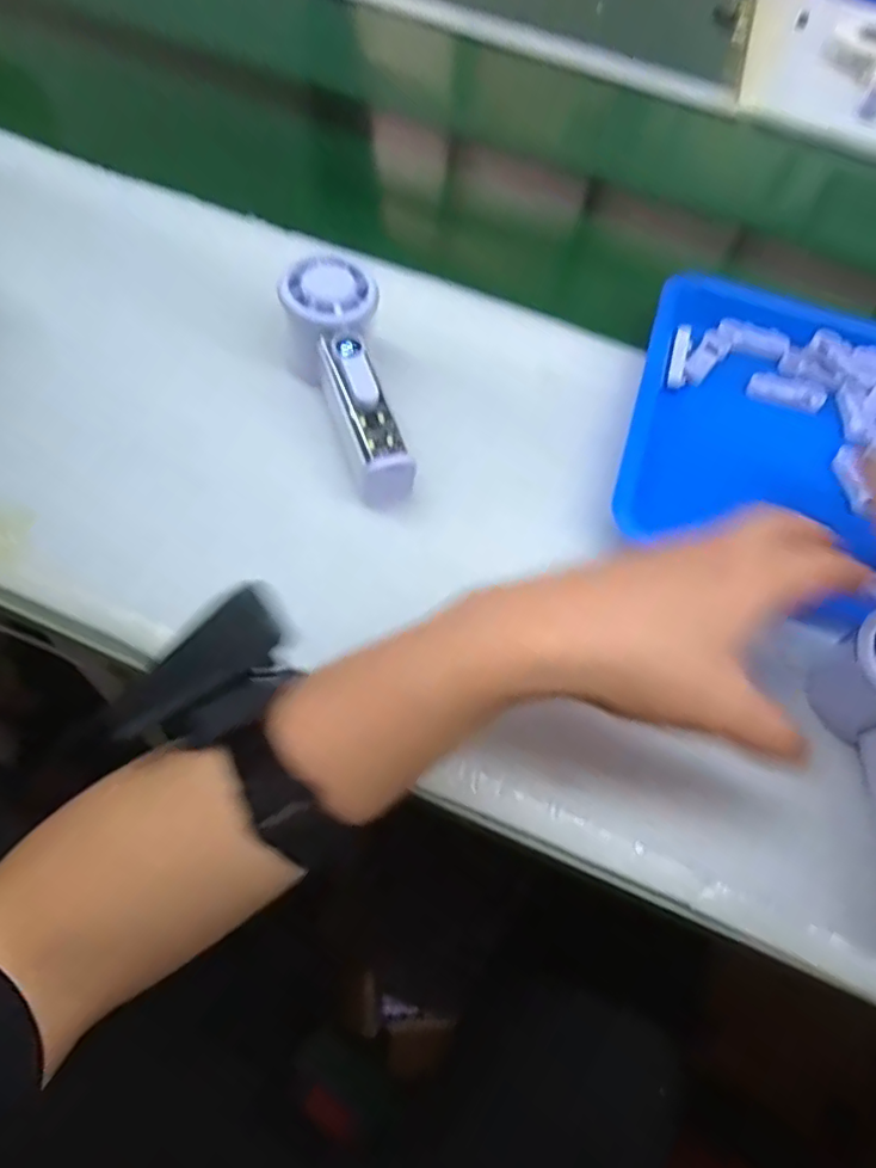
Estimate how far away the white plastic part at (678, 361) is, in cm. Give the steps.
Endpoints: (684, 325), (674, 390)
Real size ≈ 4.5 cm
Size in pixels = √((684 − 674)² + (390 − 325)²) = 66 px
Focal length ≈ 690 px
Distance from the camera = focal length × real size ÷ size in pixels = 690 × 4.5 ÷ 66 = 47.0 cm
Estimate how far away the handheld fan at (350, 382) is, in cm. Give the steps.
Endpoints: (319, 254), (376, 508)
Real size ≈ 15.3 cm
Size in pixels = √((376 − 319)² + (508 − 254)²) = 260 px
Distance from the camera = focal length × real size ÷ size in pixels = 690 × 15.3 ÷ 260 = 40.6 cm
